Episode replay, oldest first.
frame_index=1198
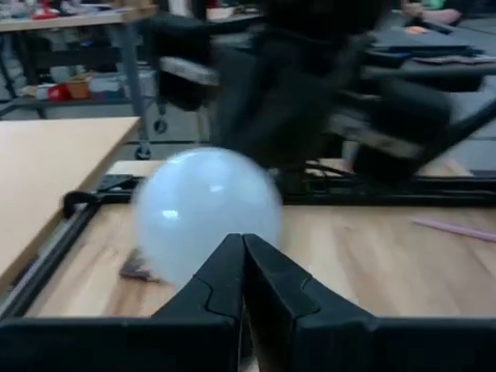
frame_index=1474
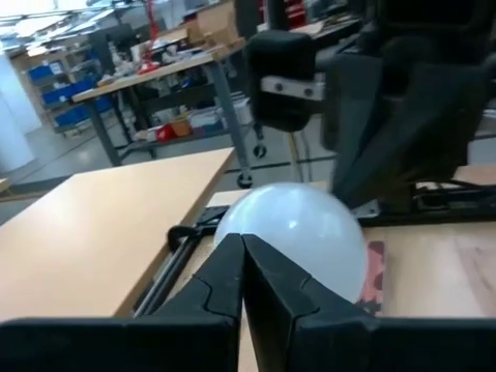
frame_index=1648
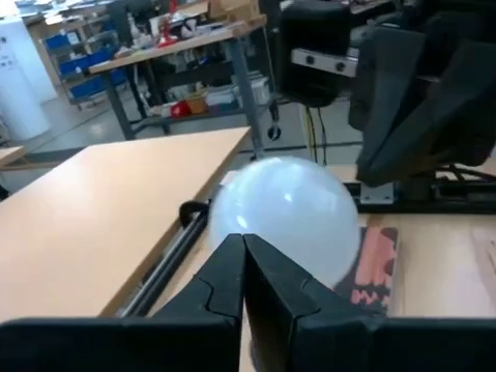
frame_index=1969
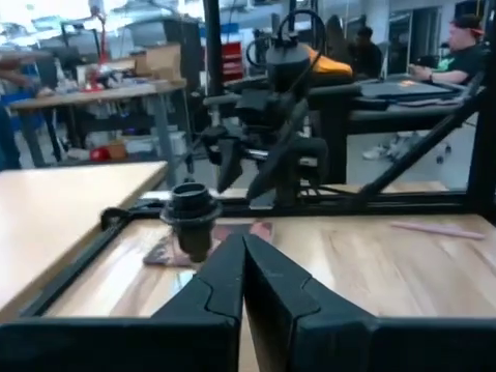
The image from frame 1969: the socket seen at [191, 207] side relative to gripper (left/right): left
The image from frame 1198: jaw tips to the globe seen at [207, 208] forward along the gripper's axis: 19 mm
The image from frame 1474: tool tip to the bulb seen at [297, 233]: 31 mm
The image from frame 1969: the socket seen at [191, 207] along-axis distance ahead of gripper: 165 mm
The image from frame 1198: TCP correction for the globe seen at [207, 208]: left: 12 mm and up: 6 mm
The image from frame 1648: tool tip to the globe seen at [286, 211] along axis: 21 mm
